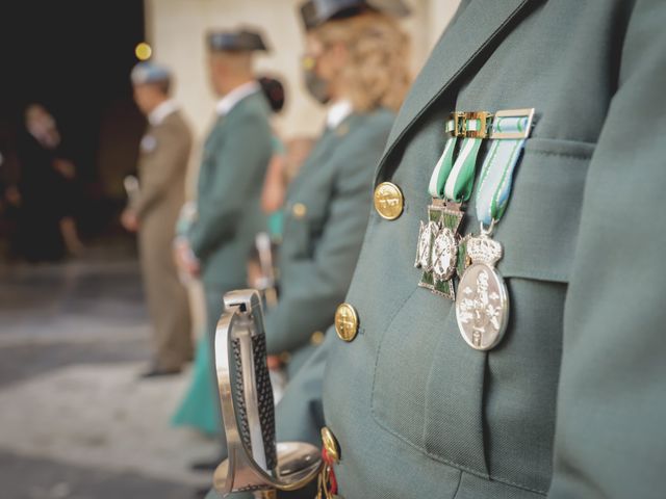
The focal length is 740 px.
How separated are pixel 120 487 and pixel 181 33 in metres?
3.52

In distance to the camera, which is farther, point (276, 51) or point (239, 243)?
point (276, 51)

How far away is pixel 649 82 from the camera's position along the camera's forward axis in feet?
1.79

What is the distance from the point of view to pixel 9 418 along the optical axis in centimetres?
378

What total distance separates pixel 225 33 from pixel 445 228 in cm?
261

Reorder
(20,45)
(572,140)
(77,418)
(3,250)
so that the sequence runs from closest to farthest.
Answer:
1. (572,140)
2. (77,418)
3. (3,250)
4. (20,45)

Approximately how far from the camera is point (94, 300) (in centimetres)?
664

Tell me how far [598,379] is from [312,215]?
151 centimetres

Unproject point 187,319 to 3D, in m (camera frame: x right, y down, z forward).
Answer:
(-0.92, 0.45, 4.68)

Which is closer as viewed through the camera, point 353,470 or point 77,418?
point 353,470

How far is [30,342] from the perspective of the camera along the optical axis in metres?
5.30

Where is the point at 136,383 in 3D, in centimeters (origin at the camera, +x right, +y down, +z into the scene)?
(-116, 79, 438)

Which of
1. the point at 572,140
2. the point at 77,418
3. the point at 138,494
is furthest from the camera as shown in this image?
the point at 77,418

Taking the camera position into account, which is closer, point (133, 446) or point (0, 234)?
point (133, 446)

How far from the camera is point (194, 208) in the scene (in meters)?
3.33

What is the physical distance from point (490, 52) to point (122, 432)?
3229 mm

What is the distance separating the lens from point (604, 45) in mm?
626

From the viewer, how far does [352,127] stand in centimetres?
202

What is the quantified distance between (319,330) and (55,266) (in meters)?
7.22

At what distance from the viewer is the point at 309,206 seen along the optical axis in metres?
2.01

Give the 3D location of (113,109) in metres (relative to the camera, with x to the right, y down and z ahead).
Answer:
(-3.96, -2.53, 13.33)

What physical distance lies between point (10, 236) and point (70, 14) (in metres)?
4.22

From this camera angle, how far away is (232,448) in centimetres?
80
